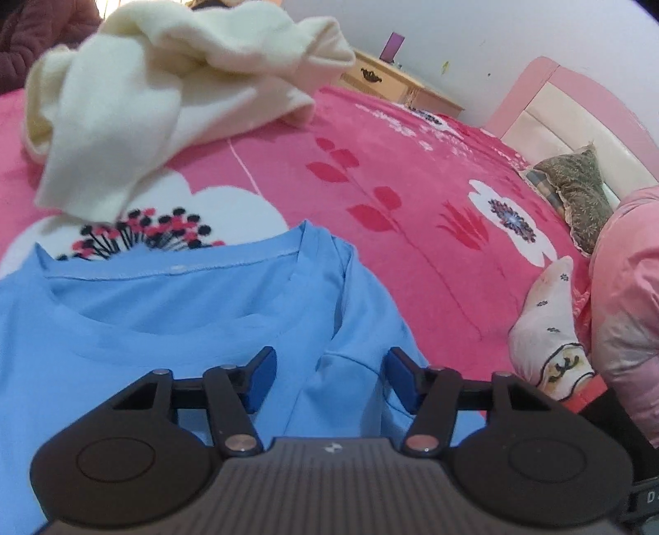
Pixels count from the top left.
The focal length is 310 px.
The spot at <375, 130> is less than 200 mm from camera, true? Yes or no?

No

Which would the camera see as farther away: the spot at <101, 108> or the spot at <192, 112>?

The spot at <192, 112>

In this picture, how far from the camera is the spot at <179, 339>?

149 mm

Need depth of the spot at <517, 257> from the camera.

409 mm

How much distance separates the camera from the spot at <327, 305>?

199 mm

